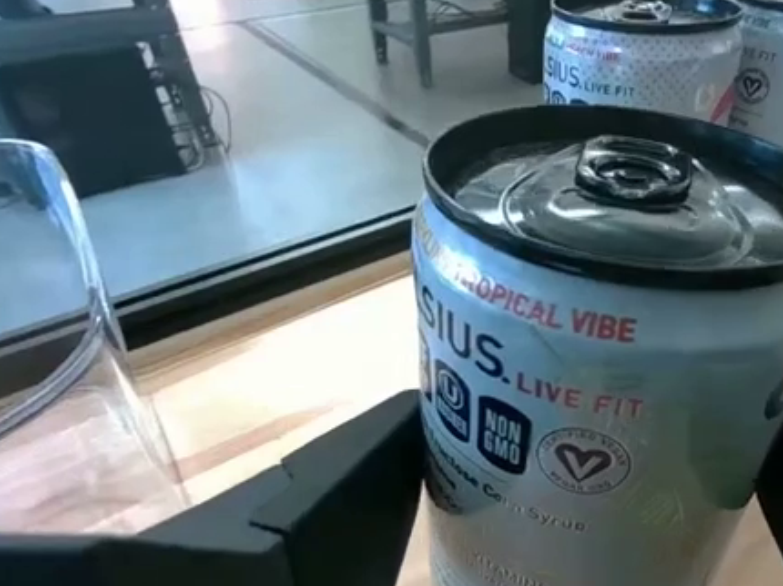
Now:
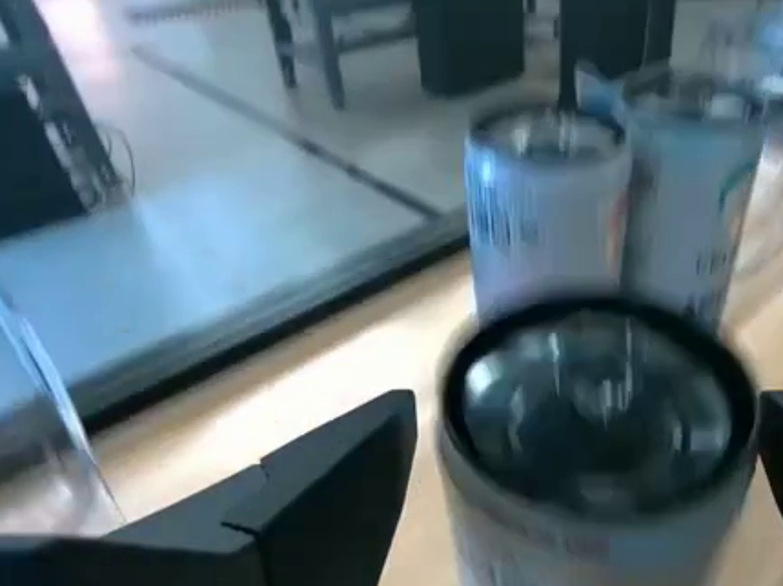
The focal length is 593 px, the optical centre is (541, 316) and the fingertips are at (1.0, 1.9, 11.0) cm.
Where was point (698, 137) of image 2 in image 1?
out of view
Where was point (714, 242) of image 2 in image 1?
out of view
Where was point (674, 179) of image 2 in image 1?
out of view
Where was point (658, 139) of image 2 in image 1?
[775, 26]
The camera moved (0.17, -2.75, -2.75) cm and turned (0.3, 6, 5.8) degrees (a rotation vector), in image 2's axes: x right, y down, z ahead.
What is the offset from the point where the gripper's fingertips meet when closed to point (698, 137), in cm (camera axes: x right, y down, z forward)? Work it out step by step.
Match in image 1: out of view, so can't triangulate
Estimated depth ≈ 20.2 cm
Right of the camera = (x - centre x) * depth / focal length = (698 - 541) * 20.2 / 593 = 5.3 cm
Down from the camera = (y - centre y) * depth / focal length = (137 - 316) * 20.2 / 593 = -6.1 cm
Offset = (right, down, depth) - fingertips = (5.3, -6.1, 20.2) - (1.0, 1.9, 11.0) = (4.3, -8.0, 9.2) cm
Would closing now pinch that exact spot? no
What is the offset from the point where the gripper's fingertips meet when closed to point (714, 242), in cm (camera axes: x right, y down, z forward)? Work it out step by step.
Match in image 1: out of view, so can't triangulate
Estimated depth ≈ 22.6 cm
Right of the camera = (x - centre x) * depth / focal length = (714 - 541) * 22.6 / 593 = 6.6 cm
Down from the camera = (y - centre y) * depth / focal length = (242 - 316) * 22.6 / 593 = -2.8 cm
Offset = (right, down, depth) - fingertips = (6.6, -2.8, 22.6) - (1.0, 1.9, 11.0) = (5.6, -4.7, 11.6) cm
Would closing now pinch that exact spot? no
